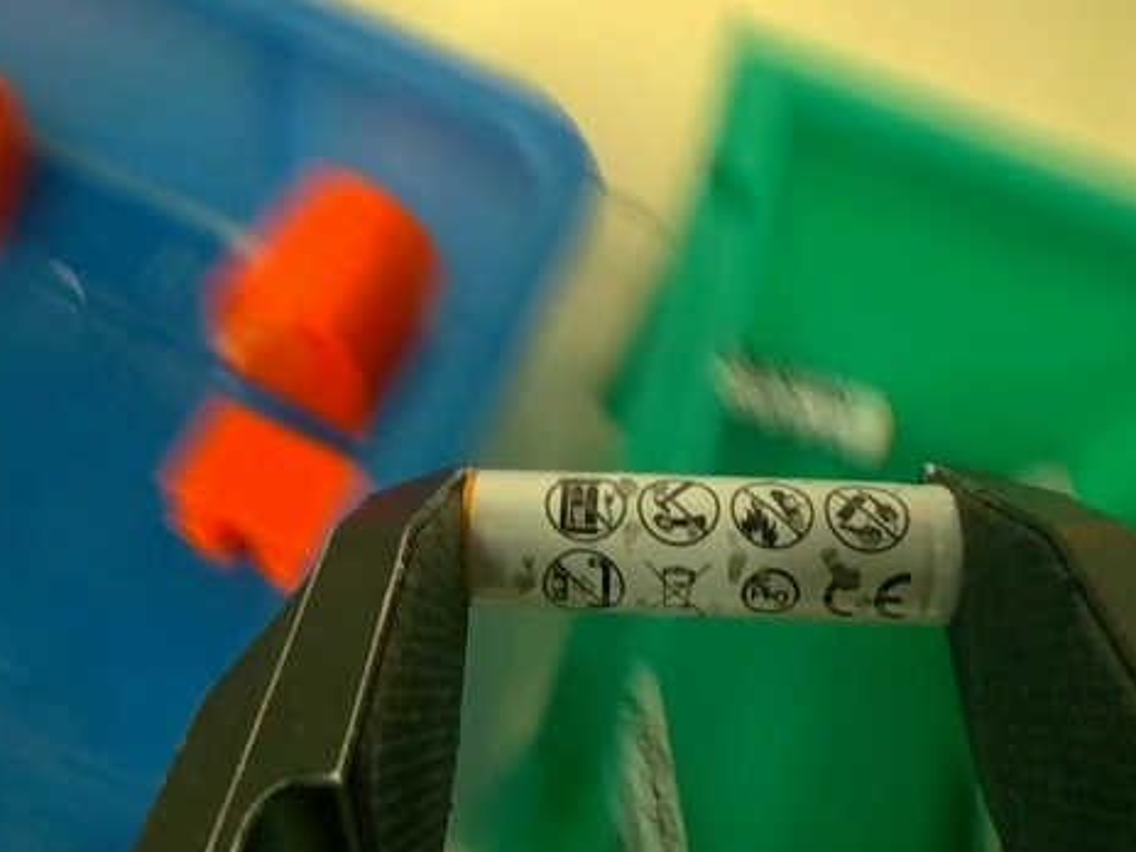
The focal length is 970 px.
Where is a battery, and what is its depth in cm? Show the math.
Pixel: (718, 544)
Endpoints: (467, 537), (961, 555)
Apparent size = √((961 - 467)² + (555 - 537)²) = 494 px
Real size ≈ 4.6 cm
Depth = focal length × real size / apparent size = 970 × 4.6 / 494 = 9.0 cm
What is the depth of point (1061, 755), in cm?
6.8
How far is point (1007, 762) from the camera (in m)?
0.076
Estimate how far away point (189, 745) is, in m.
0.061
